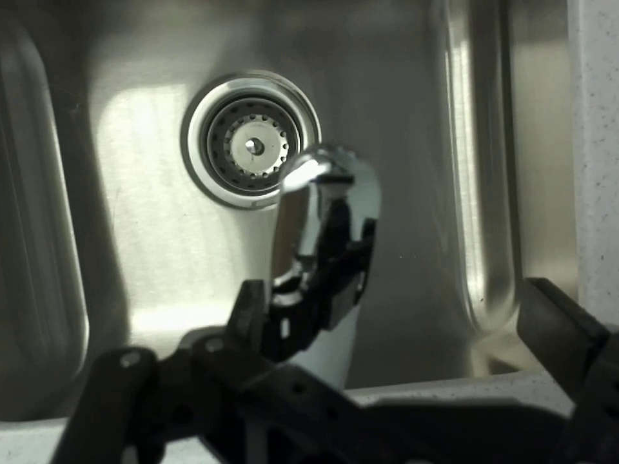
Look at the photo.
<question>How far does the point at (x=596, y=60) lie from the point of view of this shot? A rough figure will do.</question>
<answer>25 centimeters from the camera.</answer>
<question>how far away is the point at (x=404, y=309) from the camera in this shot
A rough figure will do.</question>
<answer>About 42 centimeters.</answer>
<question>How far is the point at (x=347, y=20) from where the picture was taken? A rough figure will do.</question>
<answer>Approximately 39 centimeters.</answer>
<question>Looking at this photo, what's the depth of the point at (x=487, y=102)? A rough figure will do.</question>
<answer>37 centimeters or so.</answer>
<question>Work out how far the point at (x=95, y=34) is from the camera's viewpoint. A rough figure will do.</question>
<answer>39 centimeters, roughly.</answer>
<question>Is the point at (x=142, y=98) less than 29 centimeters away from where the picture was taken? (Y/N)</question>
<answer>N</answer>
